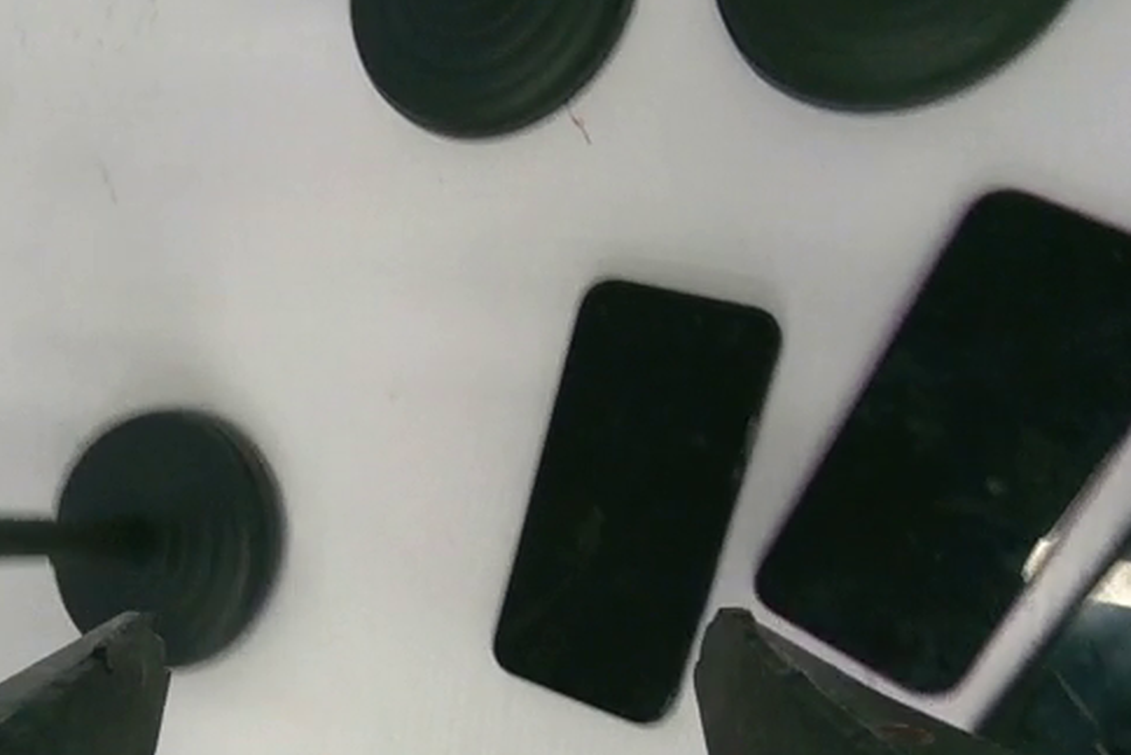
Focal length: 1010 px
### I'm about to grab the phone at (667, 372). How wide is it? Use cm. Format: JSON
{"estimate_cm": 6.9}

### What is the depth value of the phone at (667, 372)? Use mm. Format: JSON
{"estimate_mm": 342}

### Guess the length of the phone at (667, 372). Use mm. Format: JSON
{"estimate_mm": 146}

